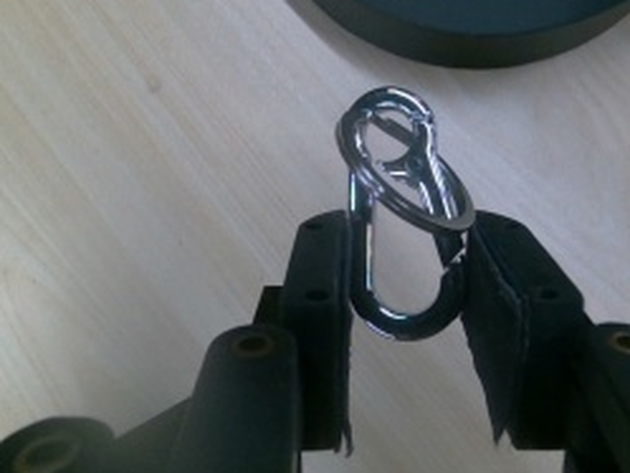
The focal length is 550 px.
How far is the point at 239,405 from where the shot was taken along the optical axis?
0.062 m

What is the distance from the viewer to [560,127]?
6.87 inches

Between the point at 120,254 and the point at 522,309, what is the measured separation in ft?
0.504

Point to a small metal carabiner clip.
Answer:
(401, 216)

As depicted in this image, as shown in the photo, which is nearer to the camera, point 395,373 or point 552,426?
point 552,426

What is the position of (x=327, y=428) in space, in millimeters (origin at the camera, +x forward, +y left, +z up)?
(78, -2, -27)

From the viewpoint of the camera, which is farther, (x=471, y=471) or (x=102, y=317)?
(x=102, y=317)

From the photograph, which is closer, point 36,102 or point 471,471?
point 471,471

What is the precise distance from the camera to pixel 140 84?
19.6 cm

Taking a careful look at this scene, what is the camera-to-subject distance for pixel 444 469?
176 millimetres

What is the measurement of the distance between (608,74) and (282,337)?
15.6 centimetres

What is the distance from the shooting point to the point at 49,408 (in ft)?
0.642

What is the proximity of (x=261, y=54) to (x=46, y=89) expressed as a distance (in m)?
0.078

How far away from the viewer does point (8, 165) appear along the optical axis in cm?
20.2

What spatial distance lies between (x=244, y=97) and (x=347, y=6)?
0.157 feet

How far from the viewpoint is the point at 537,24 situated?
0.176 metres

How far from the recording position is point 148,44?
0.645 feet

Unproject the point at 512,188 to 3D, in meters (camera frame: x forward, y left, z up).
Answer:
(0.176, -0.065, 0.016)
